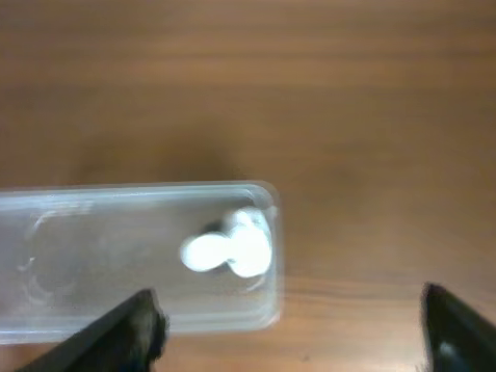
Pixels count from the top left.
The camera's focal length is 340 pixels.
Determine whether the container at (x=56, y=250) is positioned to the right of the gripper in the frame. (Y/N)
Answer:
N.
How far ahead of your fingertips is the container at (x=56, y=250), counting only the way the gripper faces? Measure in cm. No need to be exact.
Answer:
26 cm.
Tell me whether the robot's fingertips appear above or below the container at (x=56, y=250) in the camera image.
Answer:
Below.
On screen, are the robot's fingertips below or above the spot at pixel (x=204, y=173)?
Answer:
Below.
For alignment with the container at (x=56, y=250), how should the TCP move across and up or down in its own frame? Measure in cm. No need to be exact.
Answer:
Left: 27 cm and down: 17 cm.
